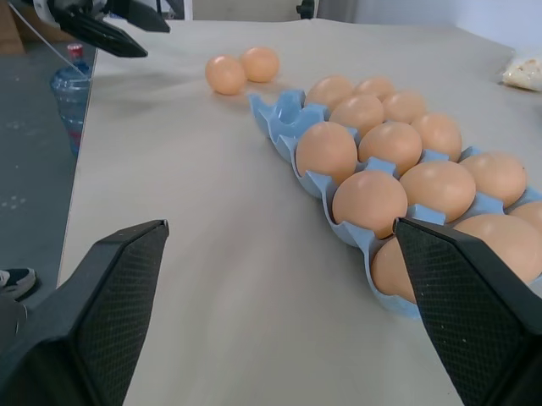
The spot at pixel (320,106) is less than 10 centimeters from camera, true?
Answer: No.
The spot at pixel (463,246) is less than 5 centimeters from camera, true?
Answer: No.
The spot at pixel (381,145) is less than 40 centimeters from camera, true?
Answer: Yes.
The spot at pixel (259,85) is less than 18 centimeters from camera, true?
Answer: No.
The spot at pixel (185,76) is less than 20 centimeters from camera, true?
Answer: No.
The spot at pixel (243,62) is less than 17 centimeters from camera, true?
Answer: No.
